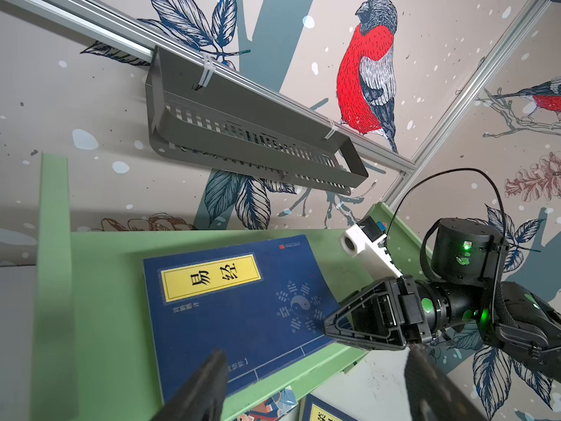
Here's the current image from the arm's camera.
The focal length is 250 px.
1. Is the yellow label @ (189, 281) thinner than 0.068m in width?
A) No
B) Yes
B)
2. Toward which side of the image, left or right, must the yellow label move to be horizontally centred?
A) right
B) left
A)
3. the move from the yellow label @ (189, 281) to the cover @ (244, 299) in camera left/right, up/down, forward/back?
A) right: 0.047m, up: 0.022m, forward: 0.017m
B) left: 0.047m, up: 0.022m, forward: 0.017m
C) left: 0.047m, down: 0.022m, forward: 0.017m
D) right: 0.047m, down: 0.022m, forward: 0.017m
D)
